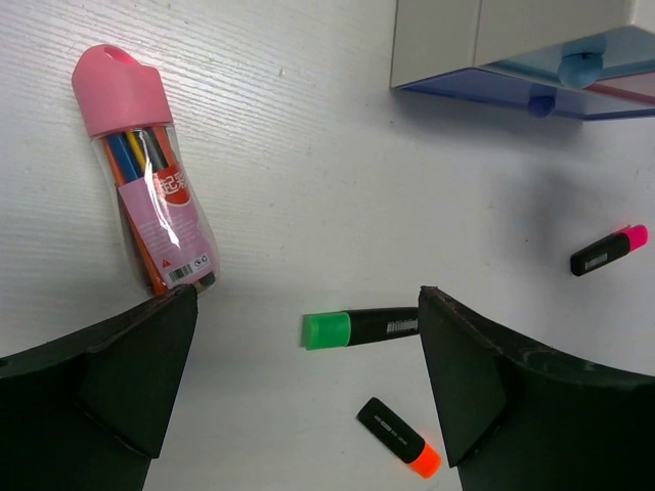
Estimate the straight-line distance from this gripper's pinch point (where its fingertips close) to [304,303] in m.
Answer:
0.151

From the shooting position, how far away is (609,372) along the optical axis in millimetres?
70

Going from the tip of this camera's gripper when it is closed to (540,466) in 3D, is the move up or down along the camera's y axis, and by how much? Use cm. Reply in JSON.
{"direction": "down", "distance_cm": 2.1}

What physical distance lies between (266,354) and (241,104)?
17.3 centimetres

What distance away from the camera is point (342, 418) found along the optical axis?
0.334 metres

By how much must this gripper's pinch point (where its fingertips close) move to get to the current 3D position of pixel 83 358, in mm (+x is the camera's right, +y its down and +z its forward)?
(-43, 5, -69)

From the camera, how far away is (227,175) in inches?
10.12

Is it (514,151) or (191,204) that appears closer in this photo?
(191,204)

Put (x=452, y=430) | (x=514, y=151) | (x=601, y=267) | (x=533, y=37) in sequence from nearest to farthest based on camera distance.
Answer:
(x=452, y=430)
(x=533, y=37)
(x=514, y=151)
(x=601, y=267)

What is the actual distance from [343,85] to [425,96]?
7.1 centimetres

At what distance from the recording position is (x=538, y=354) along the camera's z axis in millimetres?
82

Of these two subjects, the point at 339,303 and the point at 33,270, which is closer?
the point at 33,270

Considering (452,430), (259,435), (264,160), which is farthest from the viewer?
(259,435)

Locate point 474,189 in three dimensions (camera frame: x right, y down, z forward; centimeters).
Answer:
(13.3, -5.2, 34.6)

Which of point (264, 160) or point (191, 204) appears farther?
point (264, 160)

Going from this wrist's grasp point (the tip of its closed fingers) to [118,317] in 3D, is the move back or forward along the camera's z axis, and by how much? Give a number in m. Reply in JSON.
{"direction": "back", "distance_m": 0.042}

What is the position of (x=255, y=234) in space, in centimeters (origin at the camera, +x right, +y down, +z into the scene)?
(-4.4, -1.0, 27.2)

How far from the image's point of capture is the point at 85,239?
231mm

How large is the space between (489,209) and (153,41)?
0.955 feet

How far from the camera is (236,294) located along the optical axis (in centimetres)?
27.5

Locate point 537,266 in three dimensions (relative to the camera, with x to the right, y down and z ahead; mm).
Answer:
(218, 17, 400)

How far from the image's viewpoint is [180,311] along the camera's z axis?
0.134 meters

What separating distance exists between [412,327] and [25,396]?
297 millimetres

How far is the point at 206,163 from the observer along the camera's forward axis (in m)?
0.250

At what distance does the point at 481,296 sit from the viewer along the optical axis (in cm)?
37.5

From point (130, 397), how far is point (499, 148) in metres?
0.346
